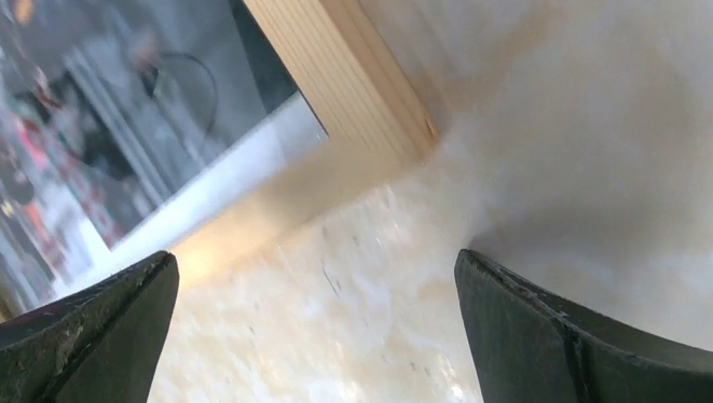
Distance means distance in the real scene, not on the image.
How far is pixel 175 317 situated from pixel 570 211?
21.7cm

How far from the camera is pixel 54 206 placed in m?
0.262

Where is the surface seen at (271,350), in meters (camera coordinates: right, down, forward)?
(-0.042, 0.073, 0.227)

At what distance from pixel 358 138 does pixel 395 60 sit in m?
0.025

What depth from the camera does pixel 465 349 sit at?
0.168 m

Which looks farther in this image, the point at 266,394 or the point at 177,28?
the point at 266,394

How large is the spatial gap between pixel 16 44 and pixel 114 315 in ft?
0.632

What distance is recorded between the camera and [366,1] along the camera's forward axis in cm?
13.3

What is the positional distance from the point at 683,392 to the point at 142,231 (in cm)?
21.2

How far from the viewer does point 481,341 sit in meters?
0.128

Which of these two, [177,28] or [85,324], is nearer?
[85,324]

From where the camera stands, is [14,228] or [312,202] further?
[14,228]

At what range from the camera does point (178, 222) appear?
19.6 cm

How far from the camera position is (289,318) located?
210 millimetres

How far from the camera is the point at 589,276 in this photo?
13.6 cm

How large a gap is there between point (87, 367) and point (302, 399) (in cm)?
15.9

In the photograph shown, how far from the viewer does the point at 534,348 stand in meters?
0.097

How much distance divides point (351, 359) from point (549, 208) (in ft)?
0.358

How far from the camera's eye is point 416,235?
15.8 centimetres

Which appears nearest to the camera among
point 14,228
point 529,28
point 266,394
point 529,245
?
point 529,28

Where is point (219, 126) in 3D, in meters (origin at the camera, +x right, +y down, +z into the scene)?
(-0.049, -0.027, 0.164)

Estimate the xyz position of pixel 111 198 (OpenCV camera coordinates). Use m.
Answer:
(-0.123, -0.001, 0.226)

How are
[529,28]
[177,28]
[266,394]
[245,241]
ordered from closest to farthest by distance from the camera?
[529,28] → [177,28] → [245,241] → [266,394]
